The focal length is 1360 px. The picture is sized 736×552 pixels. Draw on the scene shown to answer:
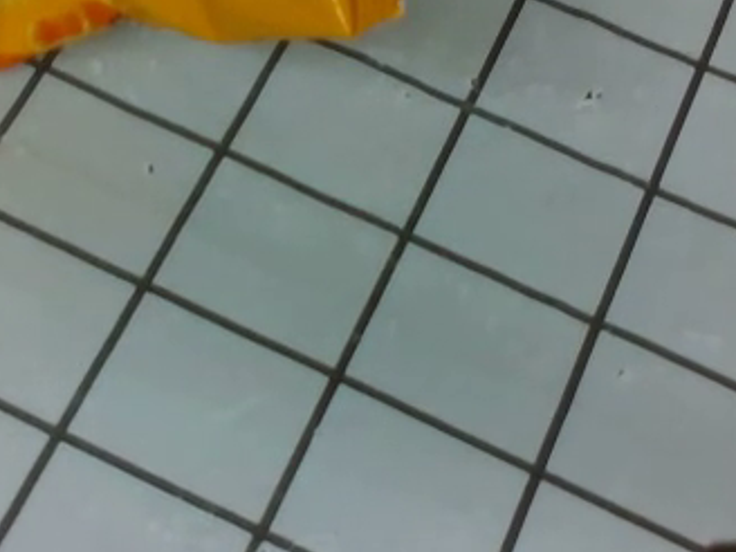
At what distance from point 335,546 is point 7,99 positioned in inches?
4.99

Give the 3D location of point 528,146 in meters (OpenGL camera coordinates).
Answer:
(0.038, 0.031, -0.329)

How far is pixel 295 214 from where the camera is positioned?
0.31 metres

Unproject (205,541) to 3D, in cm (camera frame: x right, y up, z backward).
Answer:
(-3.3, -5.5, -27.8)

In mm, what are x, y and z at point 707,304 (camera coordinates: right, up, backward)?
(77, -6, -320)

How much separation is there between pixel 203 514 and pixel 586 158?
0.414 feet

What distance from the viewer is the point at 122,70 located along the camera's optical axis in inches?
12.54

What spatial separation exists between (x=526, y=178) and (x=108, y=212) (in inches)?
3.87

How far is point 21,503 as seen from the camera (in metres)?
0.28

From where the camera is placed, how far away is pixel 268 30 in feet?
0.89

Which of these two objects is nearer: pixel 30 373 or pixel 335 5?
pixel 335 5

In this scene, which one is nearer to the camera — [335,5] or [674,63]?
[335,5]

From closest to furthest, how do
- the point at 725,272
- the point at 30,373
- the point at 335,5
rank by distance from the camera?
the point at 335,5 < the point at 30,373 < the point at 725,272

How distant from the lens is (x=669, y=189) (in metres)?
0.33

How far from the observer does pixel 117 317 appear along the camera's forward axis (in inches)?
11.58

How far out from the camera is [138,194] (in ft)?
1.01

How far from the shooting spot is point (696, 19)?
0.35 metres

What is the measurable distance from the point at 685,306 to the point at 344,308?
79 millimetres

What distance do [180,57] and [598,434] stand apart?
130 millimetres

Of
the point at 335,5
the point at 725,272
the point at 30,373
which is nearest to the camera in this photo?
the point at 335,5

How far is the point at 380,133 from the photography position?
324mm

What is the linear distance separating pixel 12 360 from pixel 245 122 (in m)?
0.08
